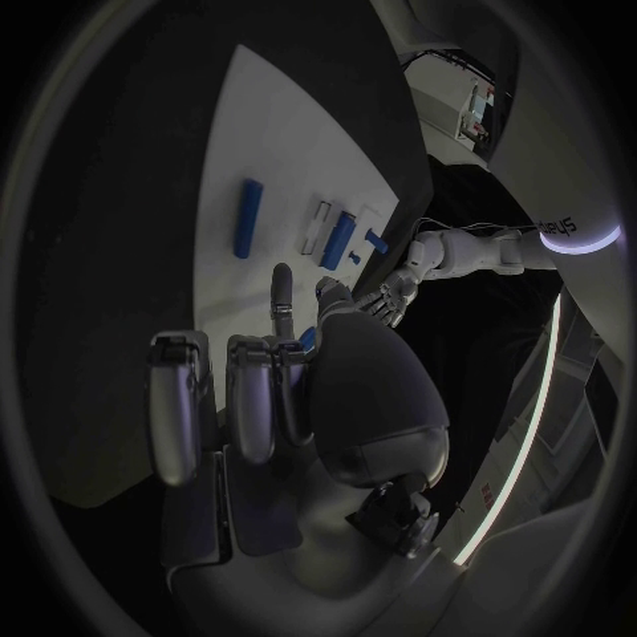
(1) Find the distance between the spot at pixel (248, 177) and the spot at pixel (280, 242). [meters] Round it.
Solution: About 0.07 meters apart.
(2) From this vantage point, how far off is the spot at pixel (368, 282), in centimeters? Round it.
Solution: Around 54 centimeters.
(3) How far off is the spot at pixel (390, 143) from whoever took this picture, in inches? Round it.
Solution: Close to 8 inches.
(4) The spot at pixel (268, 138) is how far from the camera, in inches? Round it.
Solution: The camera is 4 inches from the spot at pixel (268, 138).
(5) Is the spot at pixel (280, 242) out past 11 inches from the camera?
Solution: No
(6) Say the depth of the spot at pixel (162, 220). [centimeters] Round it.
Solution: Maybe 9 centimeters.
